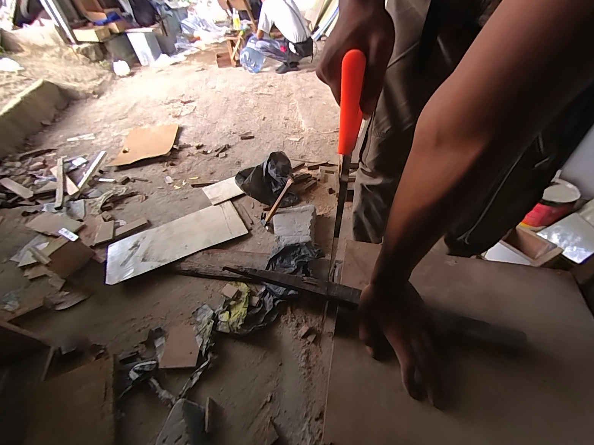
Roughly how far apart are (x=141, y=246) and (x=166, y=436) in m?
0.709

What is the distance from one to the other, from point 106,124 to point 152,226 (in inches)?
61.14

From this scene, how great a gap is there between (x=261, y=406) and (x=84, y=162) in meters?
1.895

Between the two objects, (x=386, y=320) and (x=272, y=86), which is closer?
(x=386, y=320)

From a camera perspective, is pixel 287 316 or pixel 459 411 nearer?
pixel 459 411

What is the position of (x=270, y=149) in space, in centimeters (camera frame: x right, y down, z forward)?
(-17.6, -48.9, 166.0)

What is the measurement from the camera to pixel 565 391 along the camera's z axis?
1.072ft

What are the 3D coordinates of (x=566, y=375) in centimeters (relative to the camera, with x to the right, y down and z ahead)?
(36.4, 20.7, 33.7)

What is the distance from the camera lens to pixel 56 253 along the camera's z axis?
91.8 centimetres

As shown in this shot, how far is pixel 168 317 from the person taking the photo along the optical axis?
0.873 m

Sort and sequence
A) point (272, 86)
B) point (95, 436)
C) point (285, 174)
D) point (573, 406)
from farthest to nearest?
point (272, 86), point (285, 174), point (95, 436), point (573, 406)

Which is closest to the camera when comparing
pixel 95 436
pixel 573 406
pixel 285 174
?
pixel 573 406

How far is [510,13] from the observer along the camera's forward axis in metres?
0.133

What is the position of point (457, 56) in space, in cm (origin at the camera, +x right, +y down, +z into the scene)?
(24.6, -25.5, 38.3)

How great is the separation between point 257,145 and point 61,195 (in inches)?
44.59

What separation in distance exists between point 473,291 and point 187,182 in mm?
1446

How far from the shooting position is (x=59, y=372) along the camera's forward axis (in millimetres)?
723

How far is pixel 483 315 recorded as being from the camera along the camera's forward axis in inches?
15.50

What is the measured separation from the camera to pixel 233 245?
1046 mm

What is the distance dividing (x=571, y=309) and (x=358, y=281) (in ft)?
1.039

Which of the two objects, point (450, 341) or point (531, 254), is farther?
point (531, 254)

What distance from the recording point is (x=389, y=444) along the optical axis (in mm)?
303

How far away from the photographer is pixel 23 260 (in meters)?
1.088
